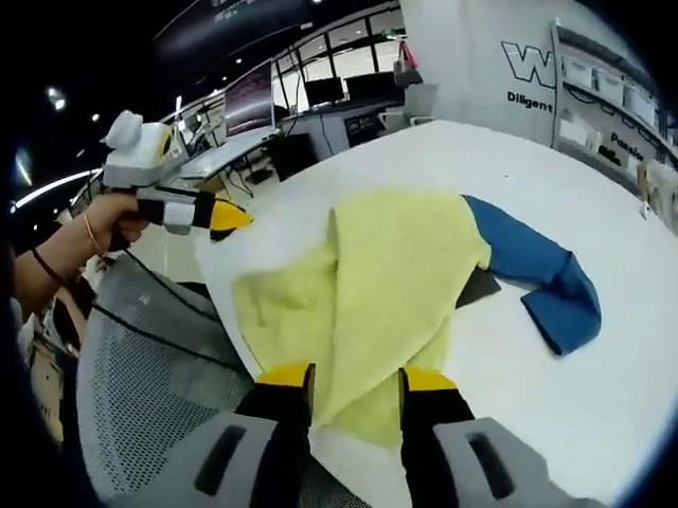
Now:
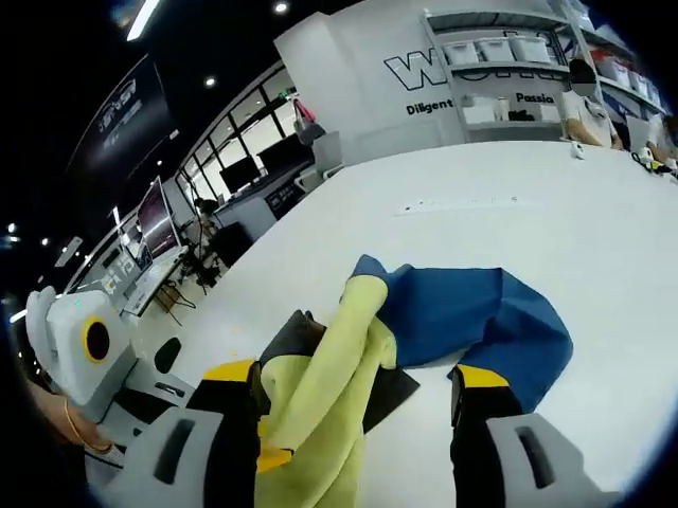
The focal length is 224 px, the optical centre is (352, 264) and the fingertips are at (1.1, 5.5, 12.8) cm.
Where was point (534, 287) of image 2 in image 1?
[588, 276]
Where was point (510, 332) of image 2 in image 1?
[568, 289]
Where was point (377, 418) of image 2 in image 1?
[466, 302]
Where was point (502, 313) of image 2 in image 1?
[568, 274]
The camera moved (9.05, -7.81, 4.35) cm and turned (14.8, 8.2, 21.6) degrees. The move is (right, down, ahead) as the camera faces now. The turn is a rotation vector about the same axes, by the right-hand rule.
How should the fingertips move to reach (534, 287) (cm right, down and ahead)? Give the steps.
Same point in image 1: (588, 276)
Lens distortion: too large to triangulate
Depth by eye ≈ 19.7 cm
Right of the camera ≈ 21.4 cm
Down from the camera ≈ 2.7 cm
From the fingertips = (right, down, depth) - fingertips = (21.4, 2.7, 19.7) - (1.1, 5.5, 12.8) = (20.3, -2.8, 6.9) cm
Is that point where the fingertips would close? no
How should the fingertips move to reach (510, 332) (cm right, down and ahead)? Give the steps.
Same point in image 1: (568, 289)
Lens distortion: too large to triangulate
Depth by eye ≈ 15.9 cm
Right of the camera ≈ 14.3 cm
Down from the camera ≈ 6.2 cm
From the fingertips = (right, down, depth) - fingertips = (14.3, 6.2, 15.9) - (1.1, 5.5, 12.8) = (13.2, 0.7, 3.1) cm
Is that point where the fingertips would close? no
